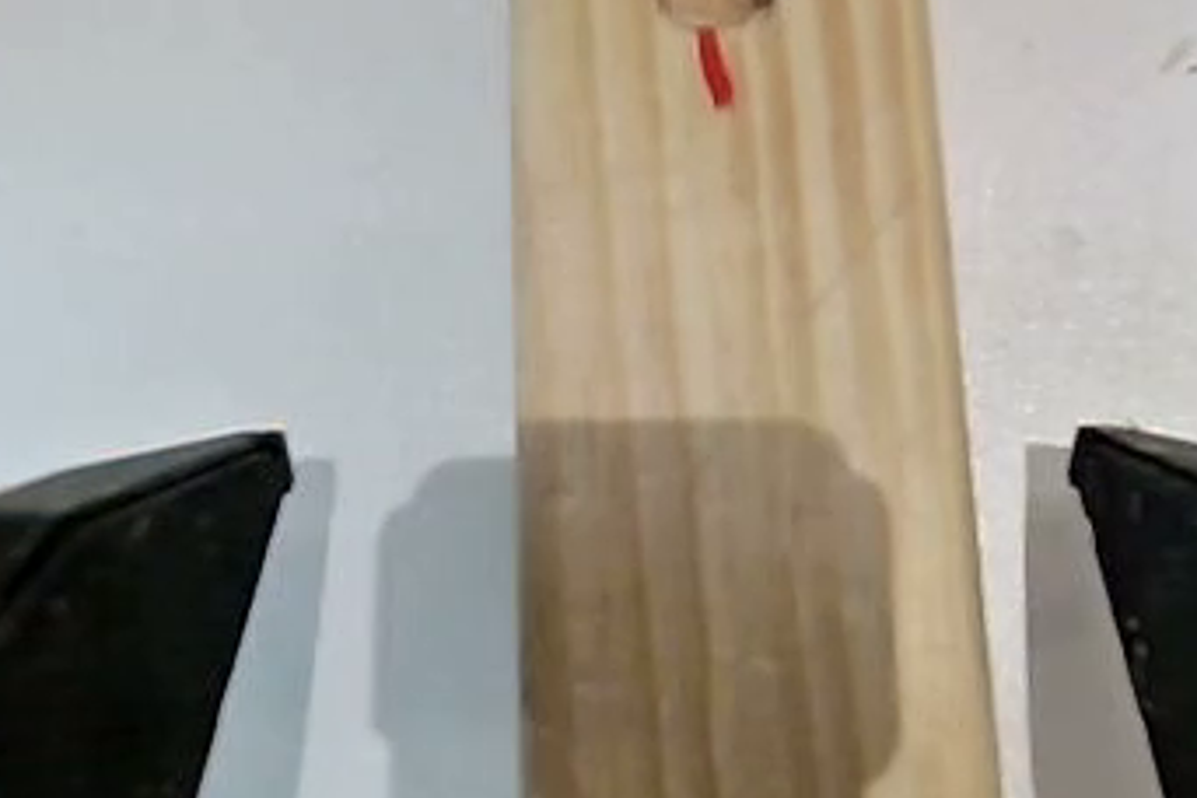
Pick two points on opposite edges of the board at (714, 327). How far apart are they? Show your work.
Physical size ≈ 3.9 cm
Opposite edges: (520, 331), (954, 324)
Size in pixels = √((954 - 520)² + (331 - 324)²) = 434 px
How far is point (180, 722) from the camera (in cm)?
8.4
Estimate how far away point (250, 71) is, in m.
0.131
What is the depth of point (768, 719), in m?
0.088
